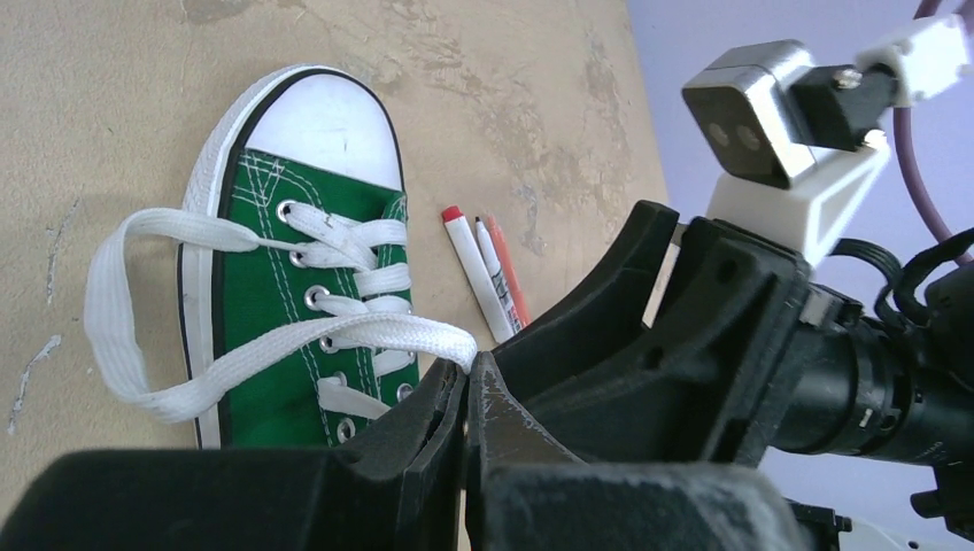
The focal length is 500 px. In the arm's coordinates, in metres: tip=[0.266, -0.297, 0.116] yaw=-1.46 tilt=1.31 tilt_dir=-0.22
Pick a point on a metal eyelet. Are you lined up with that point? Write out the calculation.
Metal eyelet: at (316, 292)
Spot straight below the gripper: (378, 375)
Error right in the picture ≈ -0.016 m
Error up in the picture ≈ 0.031 m
Picture right, in the arm's axes = (cos(yaw), sin(yaw)) = (cos(-1.46), sin(-1.46)) = (0.111, -0.994)
Picture up, in the arm's axes = (-sin(yaw), cos(yaw)) = (0.994, 0.111)
Move = error right * picture right + error up * picture up = -0.016 * (0.111, -0.994) + 0.031 * (0.994, 0.111) = (0.029, 0.019) m
Goal = tip + move = (0.266, -0.297) + (0.029, 0.019) = (0.295, -0.278) m
Distance to move = sqrt(0.029^2 + 0.019^2) = 0.035 m
Lined up (within 0.02 m)? 0.035 >= 0.02, so no
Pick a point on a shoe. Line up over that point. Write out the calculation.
Shoe: at (306, 335)
Spot straight below the gripper: (378, 375)
Error right in the picture ≈ -0.033 m
Error up in the picture ≈ 0.008 m
Picture right, in the arm's axes = (cos(yaw), sin(yaw)) = (cos(-1.46), sin(-1.46)) = (0.111, -0.994)
Picture up, in the arm's axes = (-sin(yaw), cos(yaw)) = (0.994, 0.111)
Move = error right * picture right + error up * picture up = -0.033 * (0.111, -0.994) + 0.008 * (0.994, 0.111) = (0.004, 0.034) m
Goal = tip + move = (0.266, -0.297) + (0.004, 0.034) = (0.270, -0.263) m
Distance to move = sqrt(0.004^2 + 0.034^2) = 0.034 m
Lined up before moving (within 0.02 m)? 0.034 >= 0.02, so no
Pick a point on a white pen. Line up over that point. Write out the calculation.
White pen: at (455, 220)
Spot straight below the gripper: (378, 375)
Error right in the picture ≈ 0.087 m
Error up in the picture ≈ 0.106 m
Picture right, in the arm's axes = (cos(yaw), sin(yaw)) = (cos(-1.46), sin(-1.46)) = (0.111, -0.994)
Picture up, in the arm's axes = (-sin(yaw), cos(yaw)) = (0.994, 0.111)
Move = error right * picture right + error up * picture up = 0.087 * (0.111, -0.994) + 0.106 * (0.994, 0.111) = (0.115, -0.075) m
Goal = tip + move = (0.266, -0.297) + (0.115, -0.075) = (0.381, -0.372) m
Distance to move = sqrt(0.115^2 + (-0.075)^2) = 0.137 m
Lined up before moving (within 0.02 m)? 0.137 >= 0.02, so no
